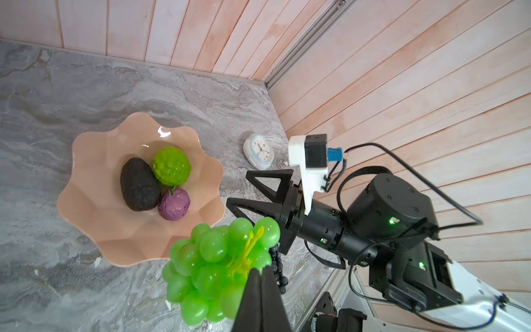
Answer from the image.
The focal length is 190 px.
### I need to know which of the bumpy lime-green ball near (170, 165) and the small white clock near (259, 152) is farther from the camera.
The small white clock.

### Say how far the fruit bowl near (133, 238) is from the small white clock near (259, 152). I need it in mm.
About 348 millimetres.

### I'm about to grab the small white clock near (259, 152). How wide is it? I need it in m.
About 0.099 metres.

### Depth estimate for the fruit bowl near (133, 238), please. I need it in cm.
About 30.3 centimetres.

